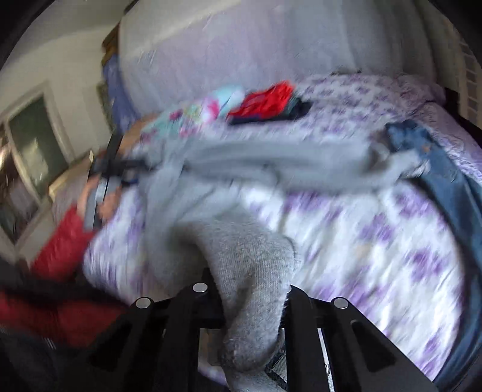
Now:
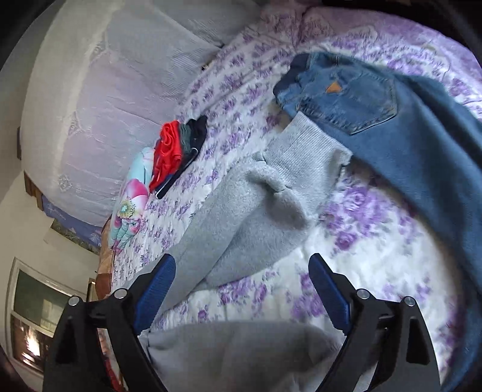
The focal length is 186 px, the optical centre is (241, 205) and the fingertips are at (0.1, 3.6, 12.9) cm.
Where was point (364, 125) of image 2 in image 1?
[434, 173]
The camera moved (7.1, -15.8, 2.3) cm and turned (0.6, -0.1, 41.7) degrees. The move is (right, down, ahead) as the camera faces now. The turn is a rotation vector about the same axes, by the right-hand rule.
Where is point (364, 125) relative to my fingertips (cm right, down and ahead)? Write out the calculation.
Same point in image 1: (434, 173)
Lens distortion: too large to triangulate
Depth ≈ 14.6 cm
Right of the camera ≈ 12.5 cm
Down from the camera ≈ -8.1 cm
Offset = (right, down, depth) - fingertips = (12.5, -8.1, 14.6) - (0.1, 3.6, 12.9) = (12.4, -11.7, 1.7) cm
Would closing now pinch that exact spot? no
